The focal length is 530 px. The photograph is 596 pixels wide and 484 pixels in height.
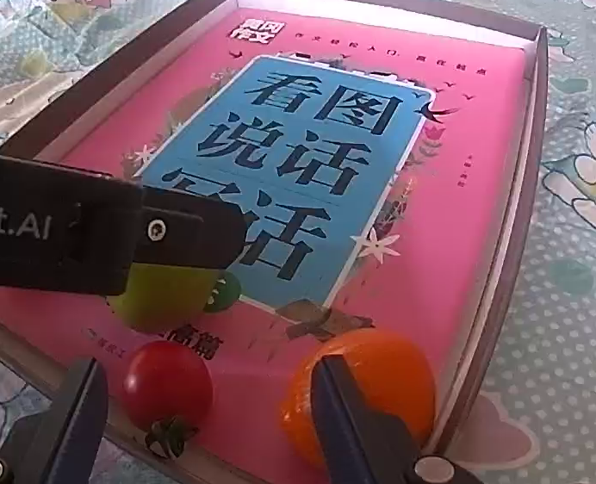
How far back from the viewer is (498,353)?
0.180 meters

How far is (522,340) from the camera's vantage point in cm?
18.3

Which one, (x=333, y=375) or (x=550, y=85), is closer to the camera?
(x=333, y=375)

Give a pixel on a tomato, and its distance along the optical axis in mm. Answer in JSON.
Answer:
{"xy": [166, 386], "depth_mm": 144}

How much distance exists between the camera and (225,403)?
16.4 centimetres

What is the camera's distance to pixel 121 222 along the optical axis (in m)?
0.079

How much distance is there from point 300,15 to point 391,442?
312mm

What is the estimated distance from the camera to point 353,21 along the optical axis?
0.328 meters

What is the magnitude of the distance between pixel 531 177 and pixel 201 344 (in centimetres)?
14.1

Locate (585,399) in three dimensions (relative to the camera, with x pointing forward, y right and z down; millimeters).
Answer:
(166, 106, 56)

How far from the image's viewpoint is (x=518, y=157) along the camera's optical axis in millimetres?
240

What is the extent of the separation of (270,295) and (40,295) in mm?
92

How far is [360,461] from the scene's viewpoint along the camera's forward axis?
8.7 centimetres

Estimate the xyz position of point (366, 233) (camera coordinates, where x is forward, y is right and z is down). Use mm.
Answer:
(210, 27, -3)

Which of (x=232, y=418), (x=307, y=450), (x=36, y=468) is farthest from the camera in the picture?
(x=232, y=418)

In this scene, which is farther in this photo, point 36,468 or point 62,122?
point 62,122

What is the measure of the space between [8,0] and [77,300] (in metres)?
0.425

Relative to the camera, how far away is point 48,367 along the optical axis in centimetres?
15.6
